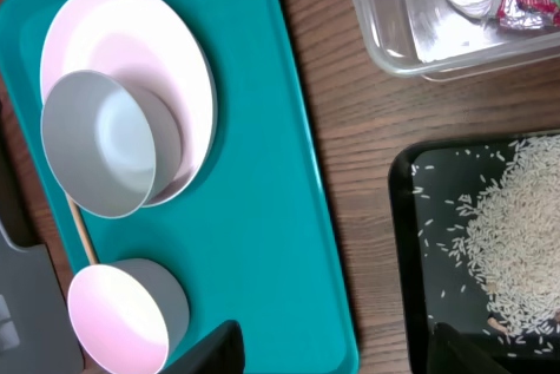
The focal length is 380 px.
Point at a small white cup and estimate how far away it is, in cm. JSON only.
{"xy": [110, 135], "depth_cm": 35.8}
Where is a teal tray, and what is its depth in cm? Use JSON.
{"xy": [241, 235], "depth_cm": 34.7}
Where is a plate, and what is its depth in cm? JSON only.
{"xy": [118, 34], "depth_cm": 33.1}
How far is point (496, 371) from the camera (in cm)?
6.9
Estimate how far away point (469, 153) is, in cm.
26.9
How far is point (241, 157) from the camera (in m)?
0.329
